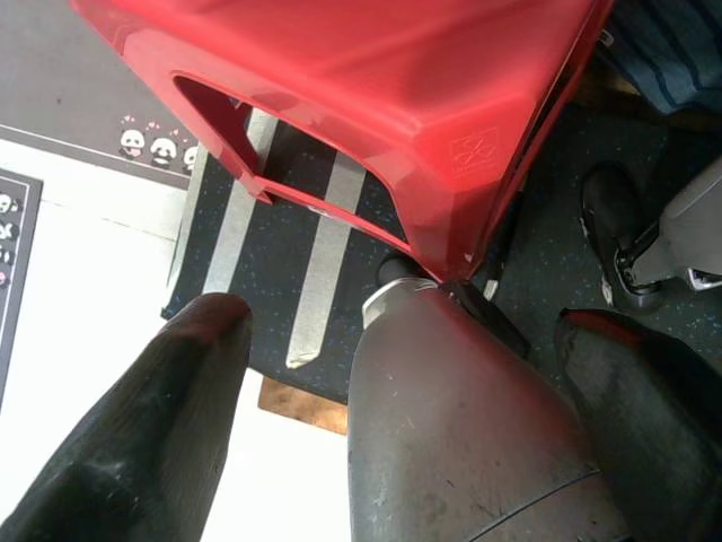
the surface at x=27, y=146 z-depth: 77 cm
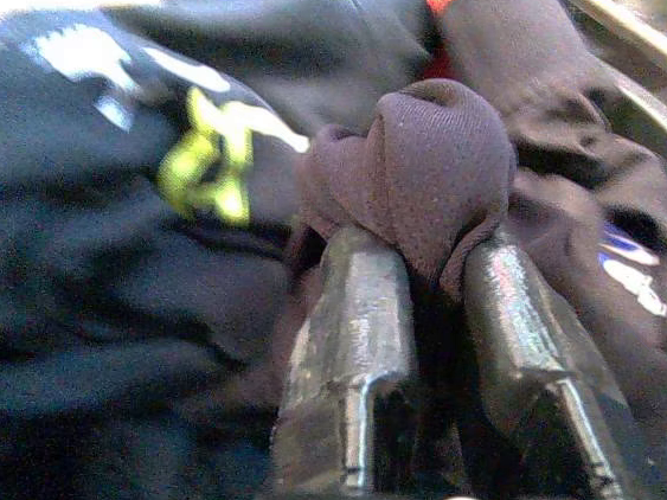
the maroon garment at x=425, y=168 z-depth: 7 cm
